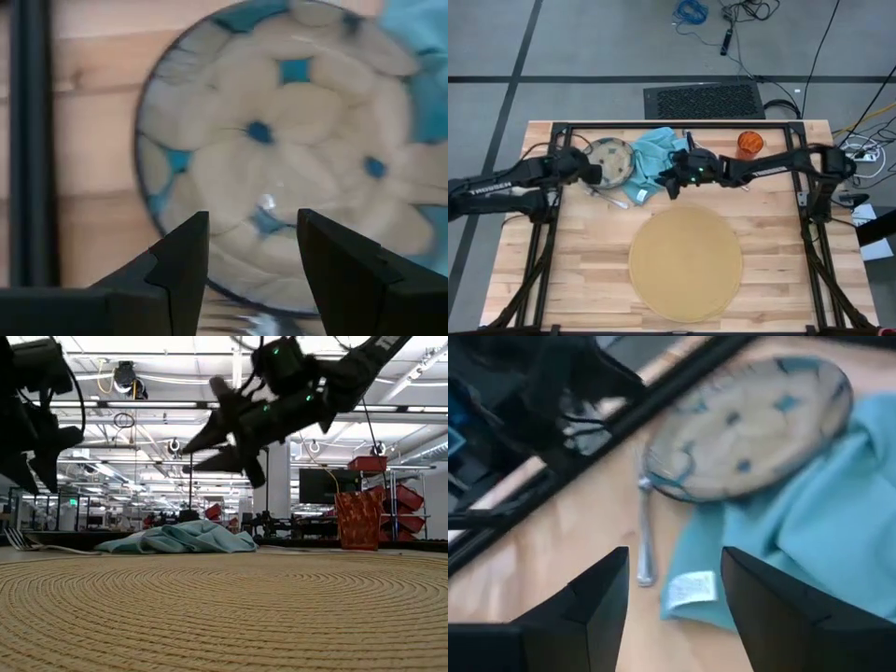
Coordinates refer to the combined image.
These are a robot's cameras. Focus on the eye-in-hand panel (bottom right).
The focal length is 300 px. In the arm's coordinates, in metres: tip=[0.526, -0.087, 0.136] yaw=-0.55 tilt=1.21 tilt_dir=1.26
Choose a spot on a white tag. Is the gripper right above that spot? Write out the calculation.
White tag: pixel (689, 585)
Where the gripper would land: (776, 666)
Gap right in the image ≈ -0.040 m
Gap up in the image ≈ 0.053 m
Image right, in the arm's axes = (cos(yaw), sin(yaw)) = (cos(-0.55), sin(-0.55)) = (0.853, -0.523)
Image up, in the arm's axes = (-sin(yaw), cos(yaw)) = (0.523, 0.853)
Move = gap right · image right + gap up · image up = -0.040 · (0.853, -0.523) + 0.053 · (0.523, 0.853) = (-0.006, 0.066) m
New position = tip + move = (0.526, -0.087) + (-0.006, 0.066) = (0.520, -0.021) m
Distance to move = √((-0.006)² + 0.066²) = 0.066 m
Lined up (within 0.02 m)? 0.066 ≥ 0.02, so no
